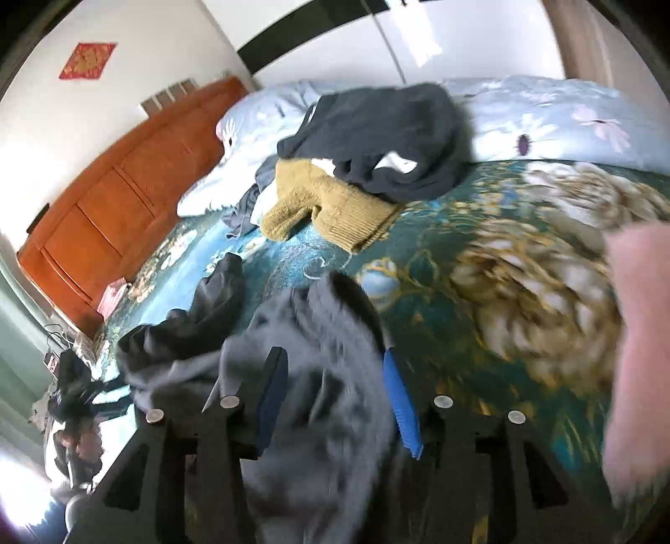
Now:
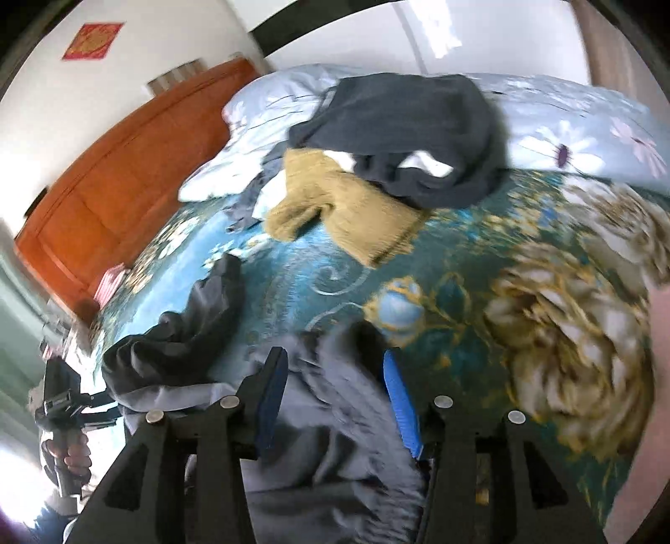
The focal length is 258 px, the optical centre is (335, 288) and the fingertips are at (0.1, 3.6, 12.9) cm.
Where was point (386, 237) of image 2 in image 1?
[366, 228]
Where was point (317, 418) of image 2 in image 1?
[310, 362]
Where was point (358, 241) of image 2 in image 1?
[342, 233]
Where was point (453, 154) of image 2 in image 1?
[418, 153]
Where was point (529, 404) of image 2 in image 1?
[497, 347]
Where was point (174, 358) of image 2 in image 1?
[184, 338]
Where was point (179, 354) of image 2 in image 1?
[188, 336]
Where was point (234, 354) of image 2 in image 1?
[237, 336]
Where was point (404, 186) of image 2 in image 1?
[380, 184]
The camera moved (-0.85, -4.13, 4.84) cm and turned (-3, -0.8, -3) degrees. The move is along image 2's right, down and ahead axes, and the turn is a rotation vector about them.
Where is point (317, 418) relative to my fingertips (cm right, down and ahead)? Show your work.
Same point in image 1: (310, 362)
Lens distortion: too large to triangulate
Estimated depth ≈ 16.2 cm
Right of the camera ≈ -1.2 cm
Down from the camera ≈ 9.0 cm
From the fingertips = (right, down, depth) - fingertips = (-1.2, 9.0, 16.2) - (0.1, 3.6, 12.9) = (-1.3, 5.4, 3.3) cm
Between the fingers? no
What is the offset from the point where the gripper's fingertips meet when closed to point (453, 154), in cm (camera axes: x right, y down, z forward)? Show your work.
Same point in image 1: (418, 153)
Lens distortion: too large to triangulate
Estimated depth ≈ 25.1 cm
Right of the camera ≈ 14.0 cm
Down from the camera ≈ -15.9 cm
From the fingertips = (right, down, depth) - fingertips = (14.0, -15.9, 25.1) - (0.1, 3.6, 12.9) = (13.9, -19.5, 12.2) cm
Between the fingers? no
